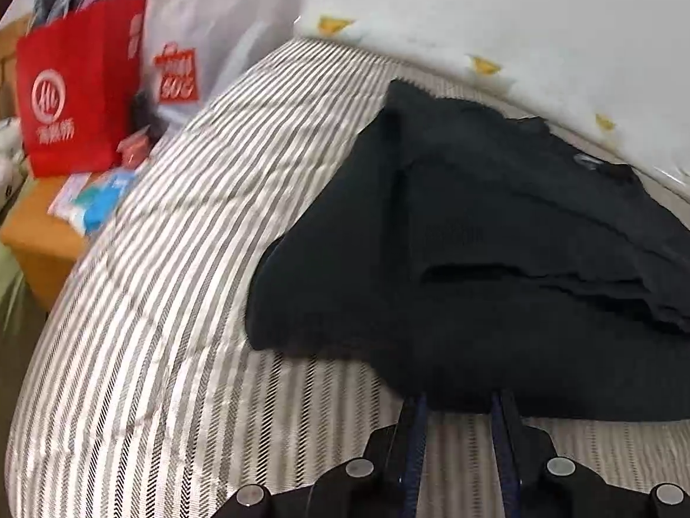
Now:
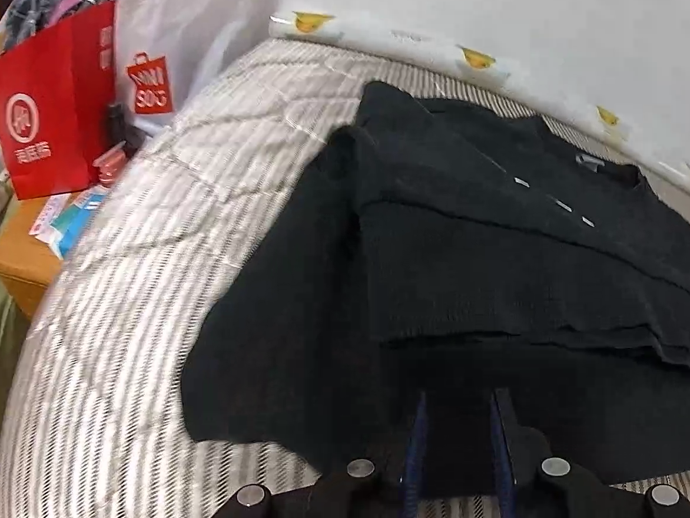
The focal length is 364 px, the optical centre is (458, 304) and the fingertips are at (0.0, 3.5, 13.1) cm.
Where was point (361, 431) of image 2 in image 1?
[401, 354]
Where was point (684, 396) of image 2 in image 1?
[675, 354]
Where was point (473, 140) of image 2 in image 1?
[484, 136]
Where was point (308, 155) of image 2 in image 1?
[342, 138]
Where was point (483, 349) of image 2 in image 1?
[503, 288]
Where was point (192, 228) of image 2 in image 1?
[240, 191]
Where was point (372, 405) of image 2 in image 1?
[407, 339]
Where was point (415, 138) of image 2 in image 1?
[443, 124]
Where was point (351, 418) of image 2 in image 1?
[389, 346]
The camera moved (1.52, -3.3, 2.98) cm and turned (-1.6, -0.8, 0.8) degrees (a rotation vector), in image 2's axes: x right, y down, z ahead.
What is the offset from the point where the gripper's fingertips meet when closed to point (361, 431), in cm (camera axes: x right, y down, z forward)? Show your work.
Match in image 1: (401, 354)
Lens distortion: too large to triangulate
Depth ≈ 13.7 cm
Right of the camera ≈ -3.9 cm
Down from the camera ≈ 5.1 cm
Offset = (right, down, depth) - fingertips = (-3.9, 5.1, 13.7) - (0.0, 3.5, 13.1) = (-3.9, 1.6, 0.6) cm
Between the fingers? maybe
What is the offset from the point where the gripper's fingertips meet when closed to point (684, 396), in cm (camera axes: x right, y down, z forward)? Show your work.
Match in image 1: (675, 354)
Lens distortion: too large to triangulate
Depth ≈ 21.2 cm
Right of the camera ≈ 15.8 cm
Down from the camera ≈ 6.4 cm
Offset = (right, down, depth) - fingertips = (15.8, 6.4, 21.2) - (0.0, 3.5, 13.1) = (15.8, 2.9, 8.1) cm
Between the fingers? no
